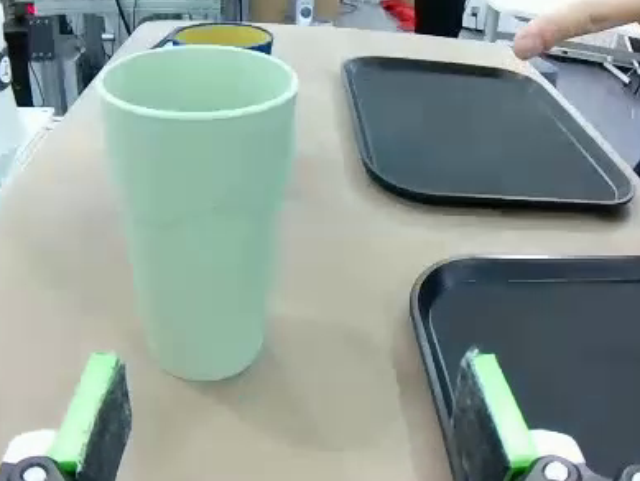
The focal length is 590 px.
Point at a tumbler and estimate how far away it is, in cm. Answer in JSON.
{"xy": [201, 210], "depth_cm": 24.2}
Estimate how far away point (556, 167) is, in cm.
54.2
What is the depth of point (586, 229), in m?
0.46
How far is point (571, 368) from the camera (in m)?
0.32
